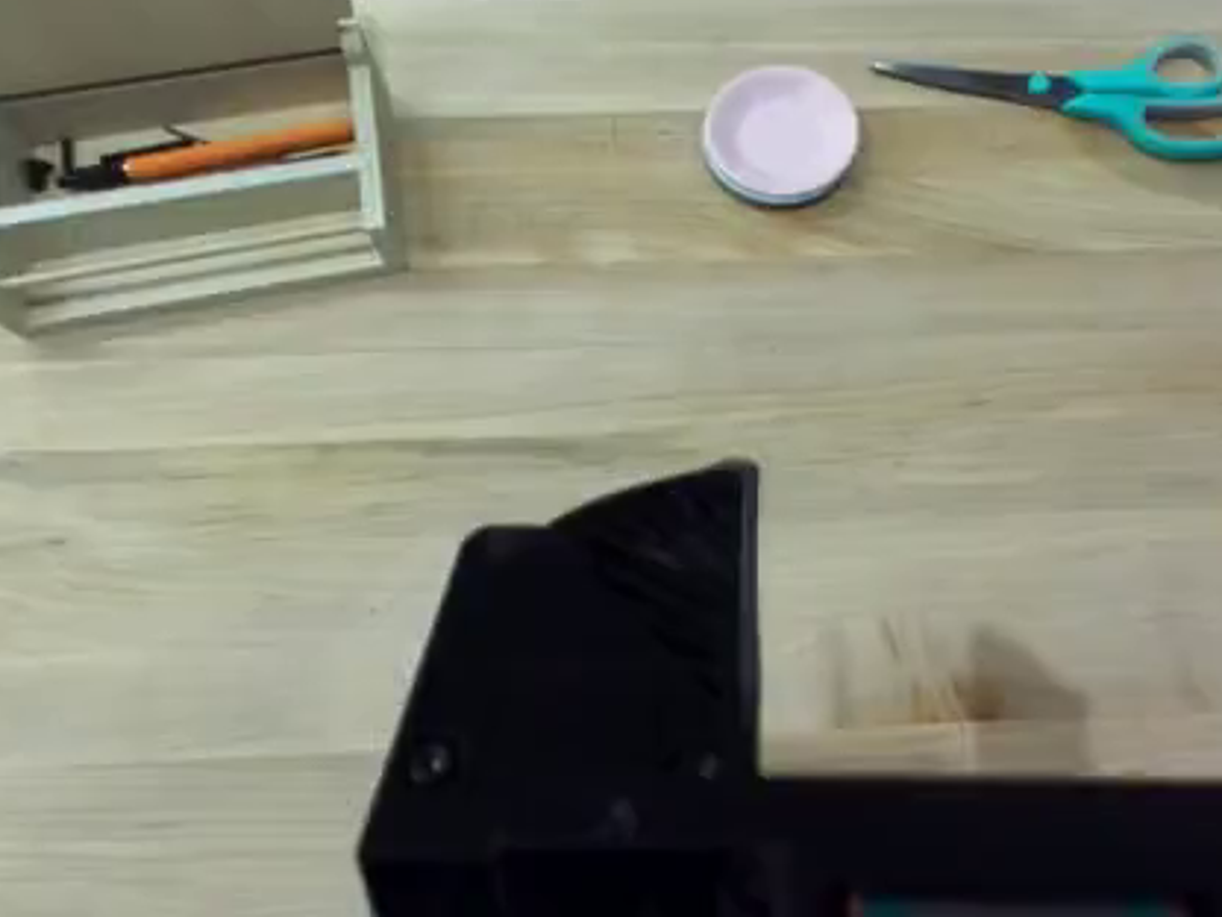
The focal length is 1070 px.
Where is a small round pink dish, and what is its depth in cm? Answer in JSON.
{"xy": [779, 119], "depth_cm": 56.9}
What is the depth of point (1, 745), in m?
0.45
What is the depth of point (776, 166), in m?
0.56
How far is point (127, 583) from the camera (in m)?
0.47
